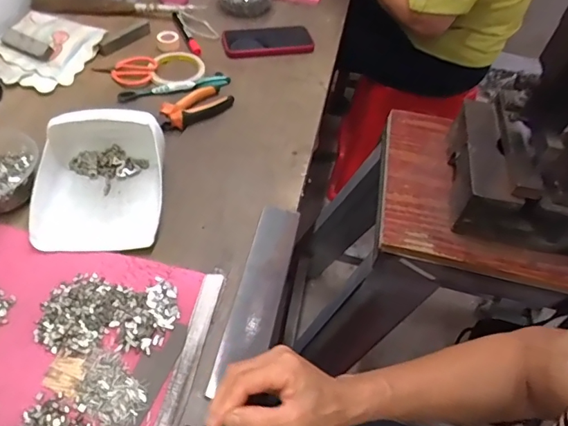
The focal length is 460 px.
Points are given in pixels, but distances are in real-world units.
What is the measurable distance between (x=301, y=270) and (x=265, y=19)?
0.622m

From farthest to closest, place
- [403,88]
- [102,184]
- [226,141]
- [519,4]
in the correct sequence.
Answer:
[403,88], [519,4], [226,141], [102,184]

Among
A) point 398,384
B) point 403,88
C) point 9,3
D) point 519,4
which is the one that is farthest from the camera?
point 403,88

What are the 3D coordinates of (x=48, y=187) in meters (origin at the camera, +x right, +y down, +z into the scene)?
(-0.307, -0.034, 0.576)

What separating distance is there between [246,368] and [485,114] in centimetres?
52.5

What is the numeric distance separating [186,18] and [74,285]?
59.0 cm

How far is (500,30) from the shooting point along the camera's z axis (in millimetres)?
1077

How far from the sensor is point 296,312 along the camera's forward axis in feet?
3.525

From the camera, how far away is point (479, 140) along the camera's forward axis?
66.1 cm

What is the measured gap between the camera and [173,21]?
2.858ft

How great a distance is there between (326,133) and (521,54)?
97.7 cm

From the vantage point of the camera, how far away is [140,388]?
440mm

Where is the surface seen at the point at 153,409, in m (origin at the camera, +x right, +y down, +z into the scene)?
(-0.123, 0.183, 0.430)

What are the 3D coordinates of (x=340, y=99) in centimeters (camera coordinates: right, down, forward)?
(21.8, -44.8, 179.5)

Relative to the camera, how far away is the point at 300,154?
0.677m

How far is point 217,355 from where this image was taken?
477 mm

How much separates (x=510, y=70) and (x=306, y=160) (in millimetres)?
1804

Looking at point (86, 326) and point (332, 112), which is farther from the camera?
point (332, 112)

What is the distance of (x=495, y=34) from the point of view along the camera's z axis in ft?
3.557

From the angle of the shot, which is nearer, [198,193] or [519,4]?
[198,193]

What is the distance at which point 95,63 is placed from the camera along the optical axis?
0.767 meters

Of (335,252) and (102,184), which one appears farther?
(335,252)

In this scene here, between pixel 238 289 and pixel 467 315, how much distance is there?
0.959 metres
